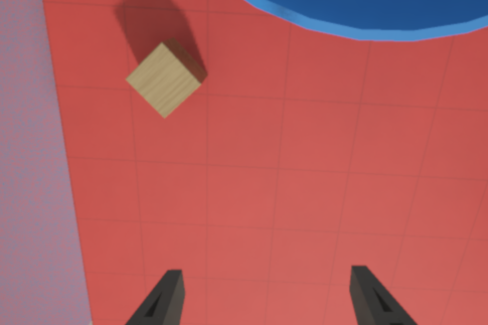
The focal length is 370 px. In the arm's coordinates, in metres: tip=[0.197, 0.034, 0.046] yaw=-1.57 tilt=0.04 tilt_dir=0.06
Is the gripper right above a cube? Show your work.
Cube: pixel (167, 76)
Where the gripper would land: (263, 127)
Offset right in the image ≈ -0.042 m
Offset up in the image ≈ 0.033 m
Image right, in the arm's axes = (cos(yaw), sin(yaw)) = (cos(-1.57), sin(-1.57)) = (0.001, -1.000)
Image up, in the arm's axes = (-sin(yaw), cos(yaw)) = (1.000, 0.001)
Move = offset right · image right + offset up · image up = -0.042 · (0.001, -1.000) + 0.033 · (1.000, 0.001) = (0.033, 0.042) m
Target = tip + move = (0.197, 0.034) + (0.033, 0.042) = (0.230, 0.076) m
Distance to move = √(0.033² + 0.042²) = 0.053 m
Lined up (within 0.02 m)? 0.053 ≥ 0.02, so no
